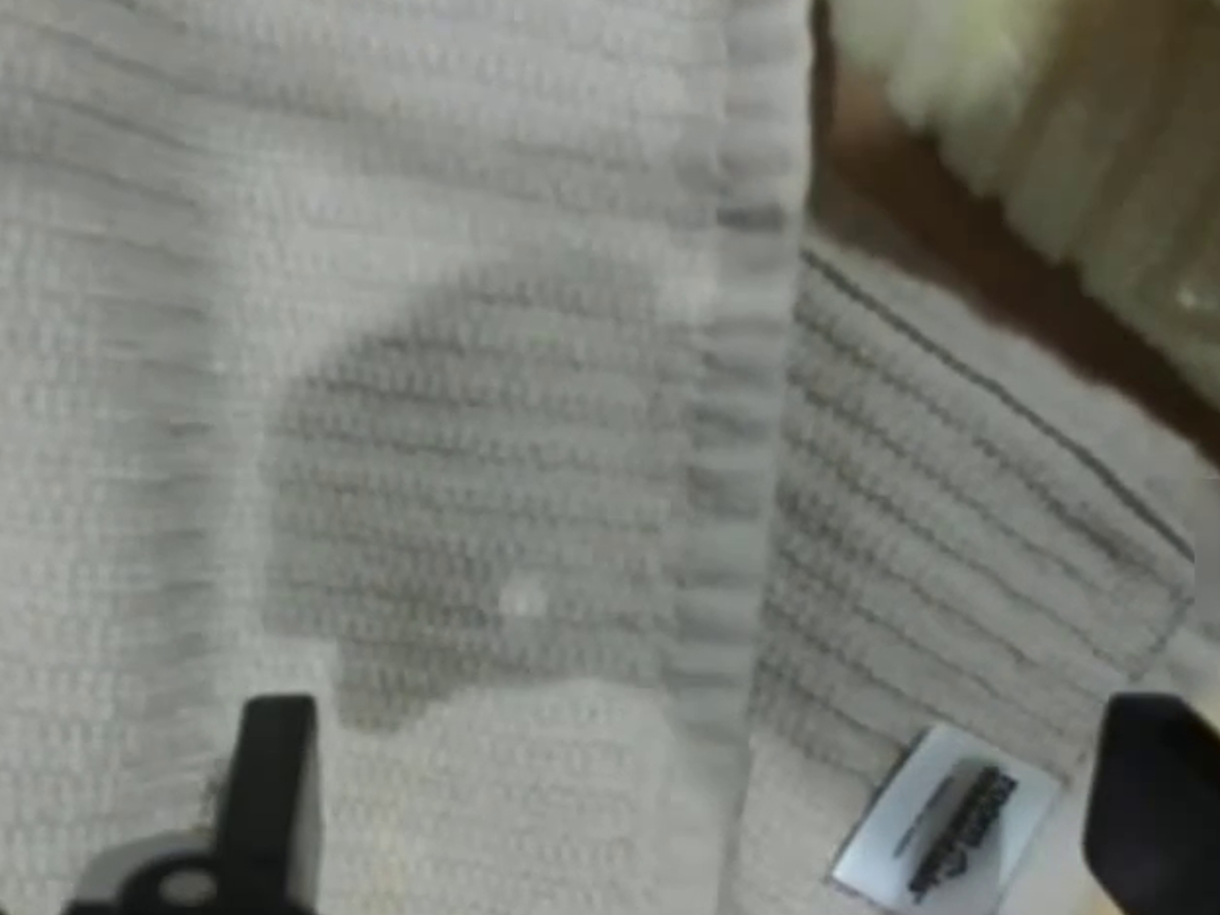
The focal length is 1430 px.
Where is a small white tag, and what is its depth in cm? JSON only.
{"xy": [935, 847], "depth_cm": 18.7}
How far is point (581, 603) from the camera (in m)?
0.174
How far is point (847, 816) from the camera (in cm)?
18.6
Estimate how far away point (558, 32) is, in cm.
16.5
